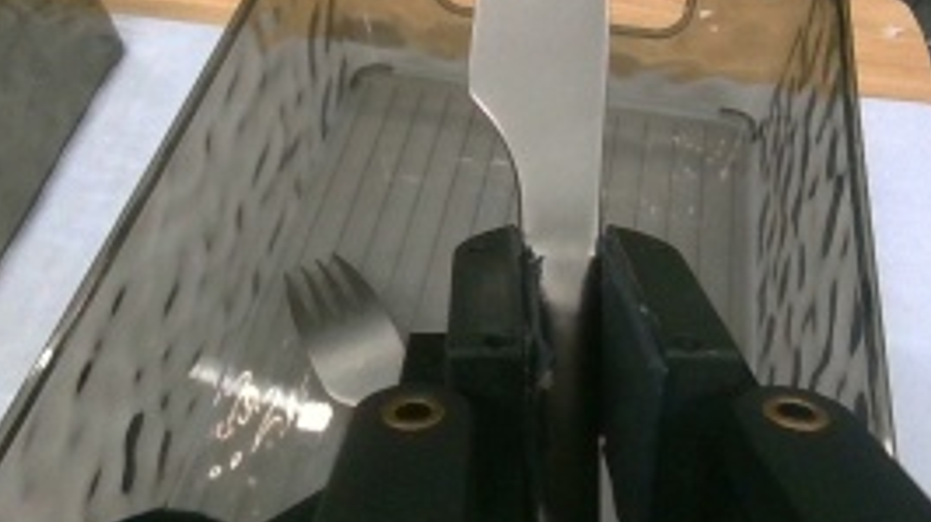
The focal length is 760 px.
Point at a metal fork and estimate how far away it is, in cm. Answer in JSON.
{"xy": [344, 331], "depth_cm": 21.9}
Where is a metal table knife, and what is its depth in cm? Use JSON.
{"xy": [547, 64], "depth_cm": 9.7}
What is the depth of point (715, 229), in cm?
24.8
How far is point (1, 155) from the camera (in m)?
0.23
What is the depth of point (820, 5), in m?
0.21
